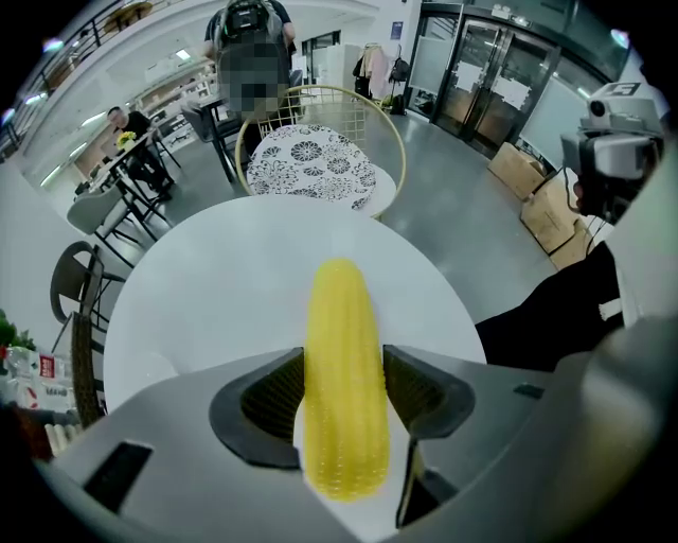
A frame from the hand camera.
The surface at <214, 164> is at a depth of 147 cm.
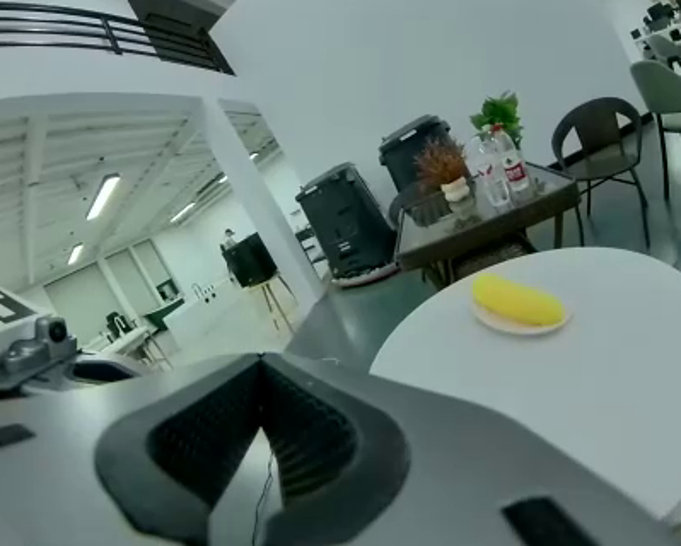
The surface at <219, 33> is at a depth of 230 cm.
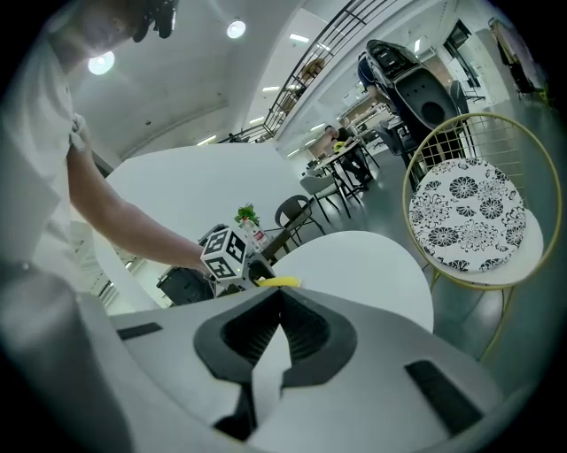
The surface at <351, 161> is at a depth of 225 cm.
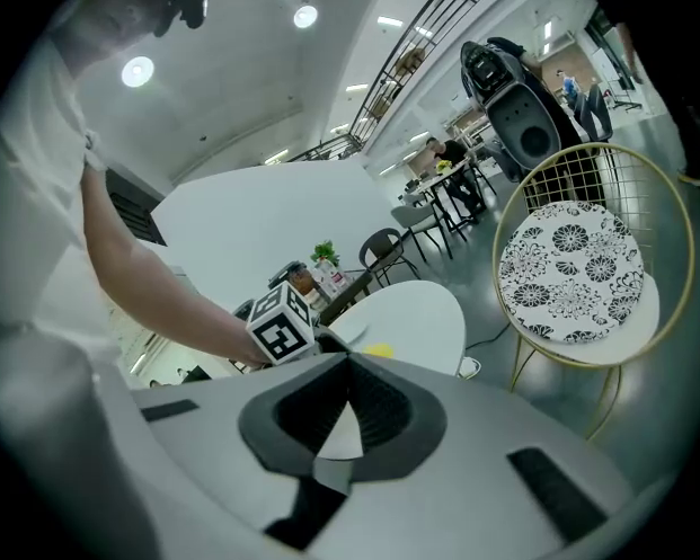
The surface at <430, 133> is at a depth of 308 cm.
